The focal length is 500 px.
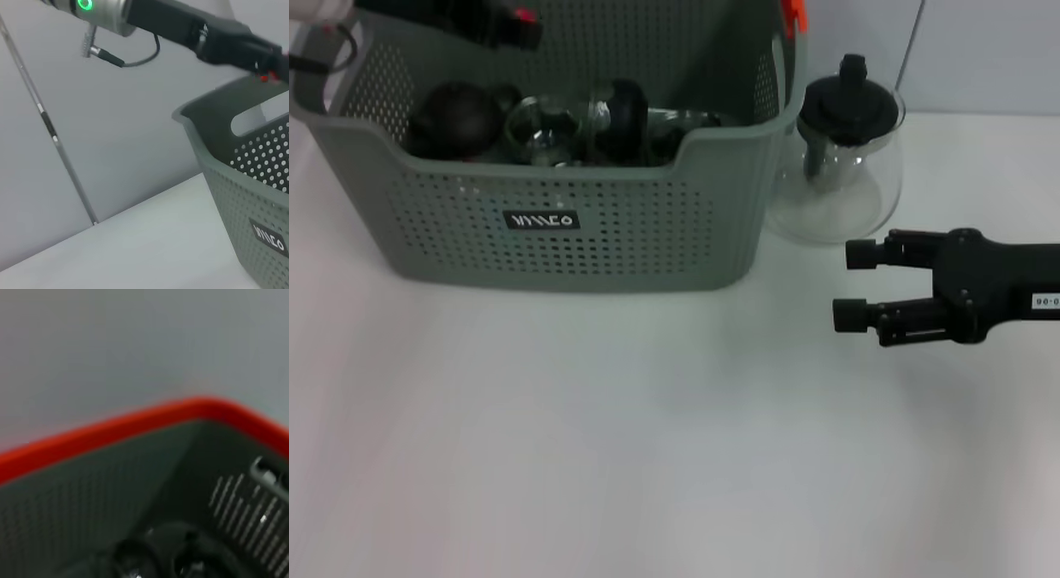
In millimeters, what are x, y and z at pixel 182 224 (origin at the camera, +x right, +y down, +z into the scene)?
(54, 115, 711)

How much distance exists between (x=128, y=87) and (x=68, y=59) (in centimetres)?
10.5

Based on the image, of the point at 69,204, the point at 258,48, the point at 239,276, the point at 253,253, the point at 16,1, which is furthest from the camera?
the point at 69,204

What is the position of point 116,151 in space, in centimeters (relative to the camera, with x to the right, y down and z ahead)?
(-4.6, 1.1, 82.5)

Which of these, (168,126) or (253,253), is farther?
(168,126)

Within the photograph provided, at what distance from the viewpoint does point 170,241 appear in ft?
2.24

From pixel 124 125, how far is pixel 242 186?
17.05 inches

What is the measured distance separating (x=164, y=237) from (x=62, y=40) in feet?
1.08

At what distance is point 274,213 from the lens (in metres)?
0.38

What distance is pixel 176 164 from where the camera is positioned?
0.86 metres

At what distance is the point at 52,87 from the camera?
77.5 centimetres

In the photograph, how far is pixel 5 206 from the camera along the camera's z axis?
2.645 ft

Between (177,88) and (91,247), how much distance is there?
0.29 meters

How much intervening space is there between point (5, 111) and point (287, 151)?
42.3 cm

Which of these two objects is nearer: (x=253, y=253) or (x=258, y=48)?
(x=258, y=48)

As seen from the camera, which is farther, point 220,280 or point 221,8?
point 221,8

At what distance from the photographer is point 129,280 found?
2.072 feet

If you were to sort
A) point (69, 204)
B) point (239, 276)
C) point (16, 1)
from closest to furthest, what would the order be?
point (239, 276) → point (16, 1) → point (69, 204)

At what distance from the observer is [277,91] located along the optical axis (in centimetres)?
57.5

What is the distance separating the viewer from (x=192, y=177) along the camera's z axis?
85.5 cm

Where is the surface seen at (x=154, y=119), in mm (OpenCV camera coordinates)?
(16, -41, 827)

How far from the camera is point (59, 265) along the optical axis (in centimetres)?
74.7

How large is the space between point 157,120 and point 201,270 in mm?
307
